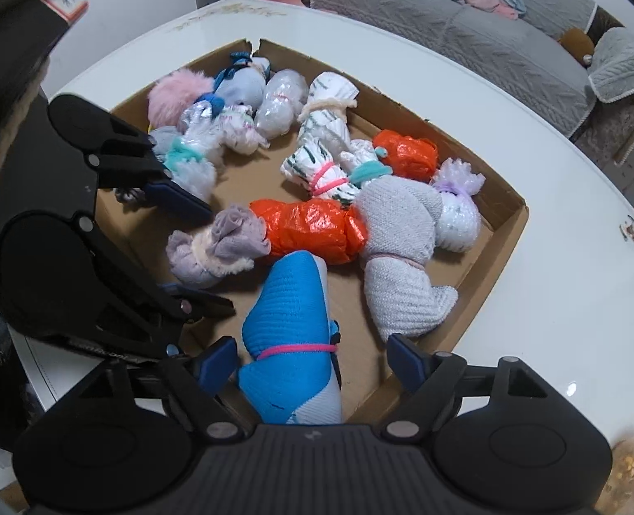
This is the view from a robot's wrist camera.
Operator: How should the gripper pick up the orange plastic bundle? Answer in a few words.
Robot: Grip gently; avoid tearing the plastic.
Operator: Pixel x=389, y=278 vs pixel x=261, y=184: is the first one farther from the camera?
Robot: No
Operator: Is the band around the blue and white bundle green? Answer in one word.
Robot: Pink.
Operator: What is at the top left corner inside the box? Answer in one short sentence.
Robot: It is a fluffy pink pom-pom-like ball.
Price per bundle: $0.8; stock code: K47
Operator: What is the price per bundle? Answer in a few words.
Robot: $0.8 per bundle.
